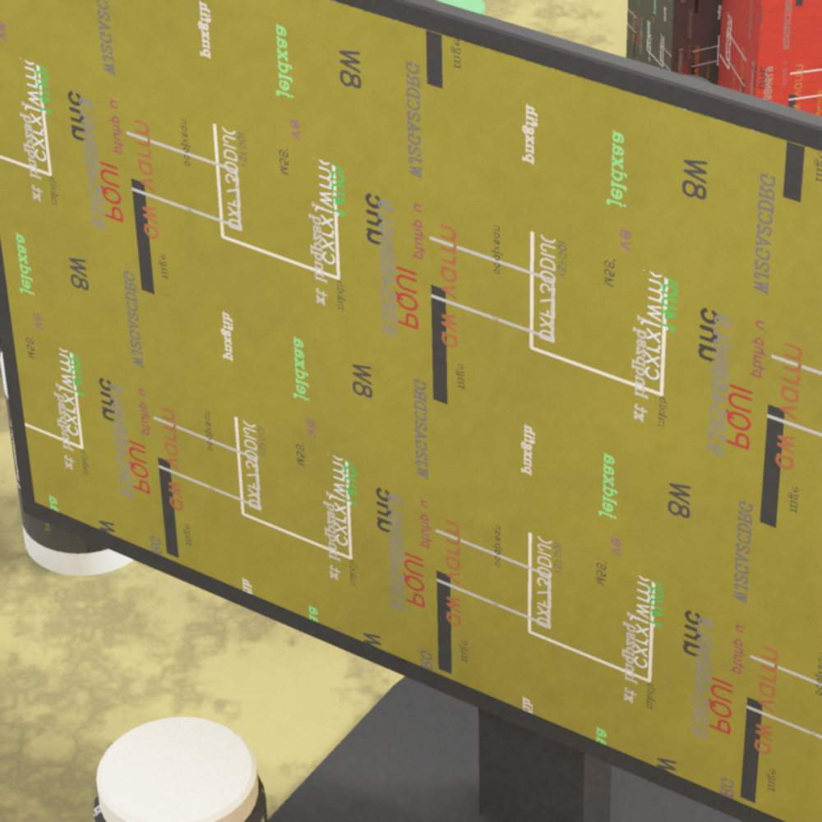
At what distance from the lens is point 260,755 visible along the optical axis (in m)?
1.361

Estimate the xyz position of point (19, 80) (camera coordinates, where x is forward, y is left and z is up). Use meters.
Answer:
(1.204, 0.166, 0.140)

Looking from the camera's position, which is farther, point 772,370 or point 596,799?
point 596,799

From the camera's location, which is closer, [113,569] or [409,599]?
[409,599]

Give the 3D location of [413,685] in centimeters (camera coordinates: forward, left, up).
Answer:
(138.3, -0.1, -13.4)

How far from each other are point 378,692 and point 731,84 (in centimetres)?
47.8

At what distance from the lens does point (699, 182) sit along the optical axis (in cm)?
102.6

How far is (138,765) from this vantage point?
45.72 inches

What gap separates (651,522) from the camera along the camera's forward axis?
113.3 centimetres

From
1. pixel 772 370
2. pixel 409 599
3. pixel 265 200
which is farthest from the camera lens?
pixel 409 599

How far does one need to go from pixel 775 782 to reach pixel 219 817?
0.230m

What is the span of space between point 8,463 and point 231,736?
411 mm

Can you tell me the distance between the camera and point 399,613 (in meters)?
1.252

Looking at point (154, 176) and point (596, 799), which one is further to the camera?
point (596, 799)

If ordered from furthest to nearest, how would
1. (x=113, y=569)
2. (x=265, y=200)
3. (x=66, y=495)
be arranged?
(x=113, y=569) > (x=66, y=495) > (x=265, y=200)

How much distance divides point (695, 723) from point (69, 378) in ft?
1.082

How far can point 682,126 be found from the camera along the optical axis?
1.017 m

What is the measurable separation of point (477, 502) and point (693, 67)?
580 mm

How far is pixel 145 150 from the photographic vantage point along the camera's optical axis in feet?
3.880

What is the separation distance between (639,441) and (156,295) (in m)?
0.239

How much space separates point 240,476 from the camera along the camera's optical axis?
4.144ft

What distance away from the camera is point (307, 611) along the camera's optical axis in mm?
1288

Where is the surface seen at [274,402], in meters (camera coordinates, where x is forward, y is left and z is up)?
(1.223, 0.059, 0.004)
